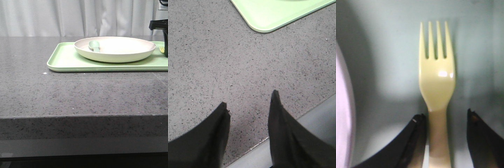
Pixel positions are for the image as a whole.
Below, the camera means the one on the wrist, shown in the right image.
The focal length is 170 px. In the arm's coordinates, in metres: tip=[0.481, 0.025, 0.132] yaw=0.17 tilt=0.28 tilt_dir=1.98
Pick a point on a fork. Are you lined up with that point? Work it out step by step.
Fork: at (436, 80)
Going straight down, the gripper lands at: (446, 124)
Gap right in the image ≈ -0.007 m
Gap up in the image ≈ 0.032 m
Image right, in the arm's axes = (cos(yaw), sin(yaw)) = (cos(0.17), sin(0.17)) = (0.986, 0.169)
Image up, in the arm's axes = (-sin(yaw), cos(yaw)) = (-0.169, 0.986)
Move = gap right · image right + gap up · image up = -0.007 · (0.986, 0.169) + 0.032 · (-0.169, 0.986) = (-0.012, 0.030) m
Goal = tip + move = (0.481, 0.025) + (-0.012, 0.030) = (0.469, 0.055) m
Length of the move = √((-0.012)² + 0.030²) = 0.032 m
Lined up (within 0.02 m)? 0.032 ≥ 0.02, so no
